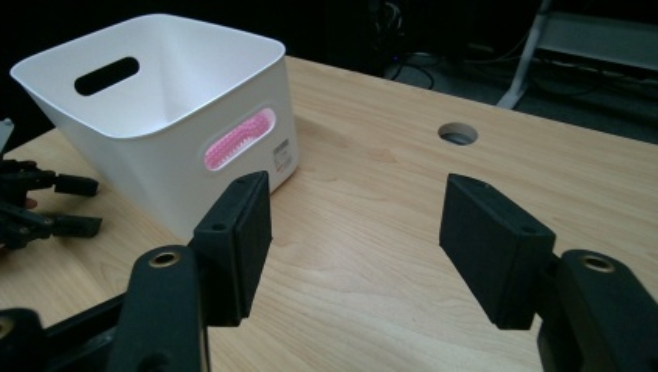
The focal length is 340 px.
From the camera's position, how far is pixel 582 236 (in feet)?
1.031

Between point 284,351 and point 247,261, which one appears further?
point 284,351

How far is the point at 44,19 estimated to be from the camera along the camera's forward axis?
2.386 feet

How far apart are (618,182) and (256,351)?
40.4 centimetres

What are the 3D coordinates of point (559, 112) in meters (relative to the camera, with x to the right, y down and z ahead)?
(1.077, -0.347, 1.552)

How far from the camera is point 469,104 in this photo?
48.4 centimetres

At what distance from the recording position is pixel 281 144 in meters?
0.353

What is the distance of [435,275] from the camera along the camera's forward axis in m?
0.300

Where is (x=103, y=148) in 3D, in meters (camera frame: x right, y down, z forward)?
(-0.181, -0.031, 0.269)

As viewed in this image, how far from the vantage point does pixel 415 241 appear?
32.7cm

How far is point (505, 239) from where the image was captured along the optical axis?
0.076 m

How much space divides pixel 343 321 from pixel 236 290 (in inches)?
8.72

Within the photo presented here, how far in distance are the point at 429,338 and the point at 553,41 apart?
174.3 cm

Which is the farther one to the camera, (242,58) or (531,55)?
(531,55)

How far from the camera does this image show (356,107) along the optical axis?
50.5 cm

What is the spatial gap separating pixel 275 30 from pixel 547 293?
137.9 cm
